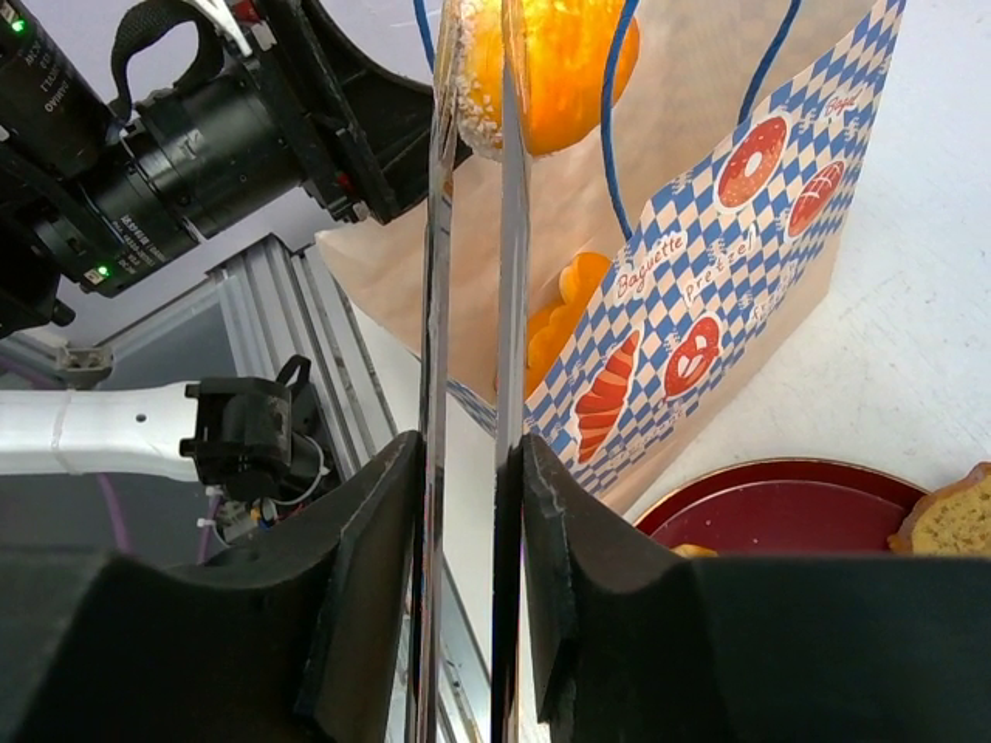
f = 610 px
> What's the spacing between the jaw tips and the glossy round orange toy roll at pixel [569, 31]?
about 15.2cm
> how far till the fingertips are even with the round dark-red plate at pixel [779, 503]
about 13.0cm
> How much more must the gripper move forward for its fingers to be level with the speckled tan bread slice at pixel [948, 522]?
about 8.6cm
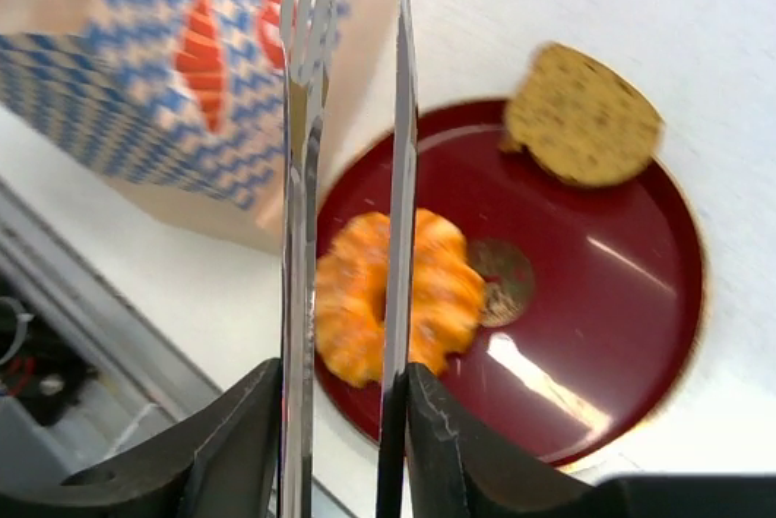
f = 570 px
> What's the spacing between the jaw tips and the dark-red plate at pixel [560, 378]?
about 30.7cm
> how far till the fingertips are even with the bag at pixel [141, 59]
about 18.7cm
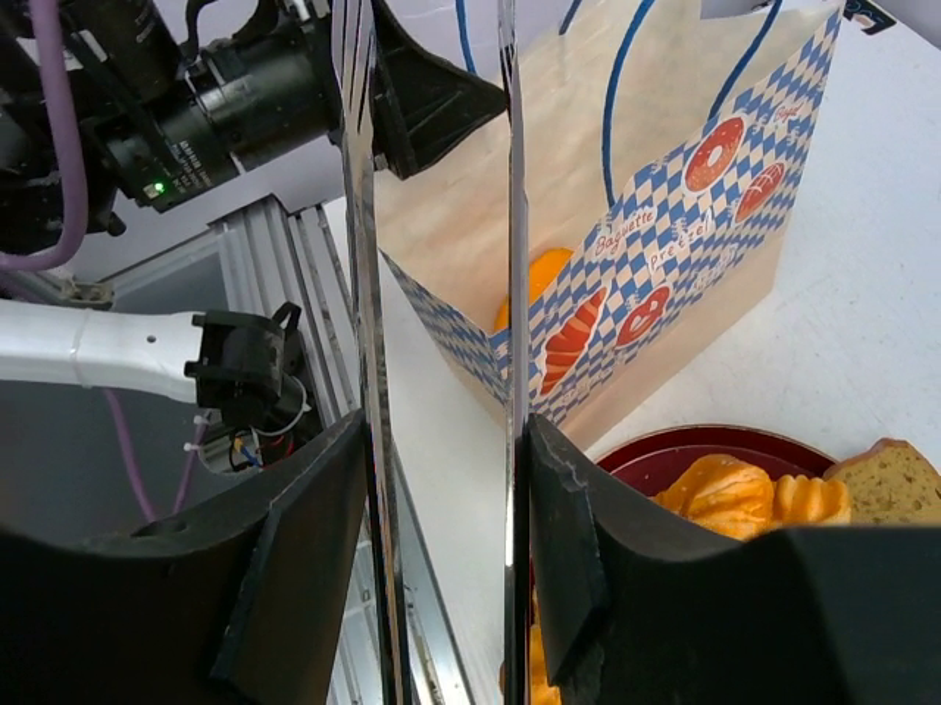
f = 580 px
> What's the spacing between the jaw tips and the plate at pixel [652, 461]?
about 38.2cm
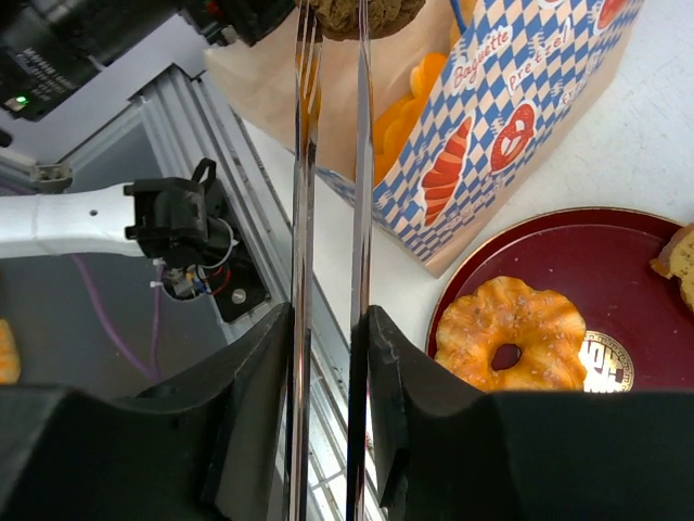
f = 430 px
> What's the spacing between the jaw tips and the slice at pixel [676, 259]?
about 35.6cm
